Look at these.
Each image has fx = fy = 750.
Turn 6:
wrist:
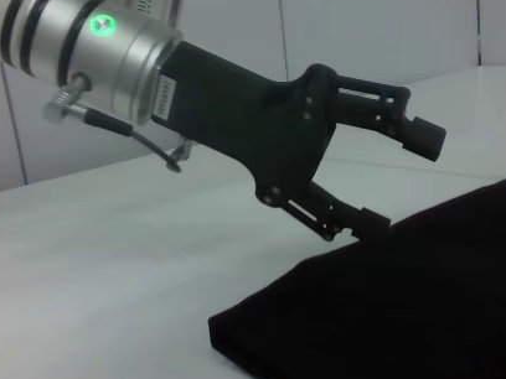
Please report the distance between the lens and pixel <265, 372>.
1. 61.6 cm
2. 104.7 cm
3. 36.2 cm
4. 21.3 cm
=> 3
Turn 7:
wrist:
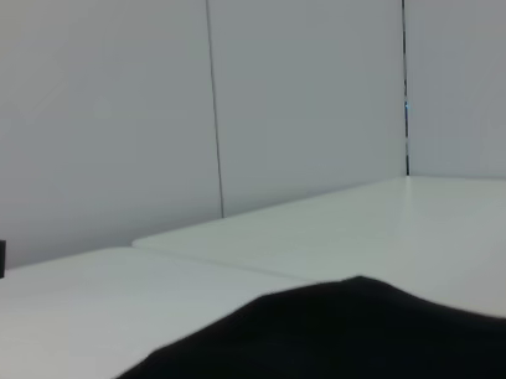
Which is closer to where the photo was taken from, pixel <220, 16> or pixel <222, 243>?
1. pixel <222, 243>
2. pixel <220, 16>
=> 1
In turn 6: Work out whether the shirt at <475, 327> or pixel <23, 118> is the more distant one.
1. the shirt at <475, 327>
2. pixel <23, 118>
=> 2
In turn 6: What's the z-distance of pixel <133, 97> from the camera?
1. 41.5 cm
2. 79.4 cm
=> 1
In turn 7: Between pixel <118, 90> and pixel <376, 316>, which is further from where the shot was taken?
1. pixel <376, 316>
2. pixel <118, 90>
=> 2
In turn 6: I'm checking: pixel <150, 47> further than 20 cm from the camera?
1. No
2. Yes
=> 2
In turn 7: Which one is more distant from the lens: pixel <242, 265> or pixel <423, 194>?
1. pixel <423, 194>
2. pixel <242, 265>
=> 1
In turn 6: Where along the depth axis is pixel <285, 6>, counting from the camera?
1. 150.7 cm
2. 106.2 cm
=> 2
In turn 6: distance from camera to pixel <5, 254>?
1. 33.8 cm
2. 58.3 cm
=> 2
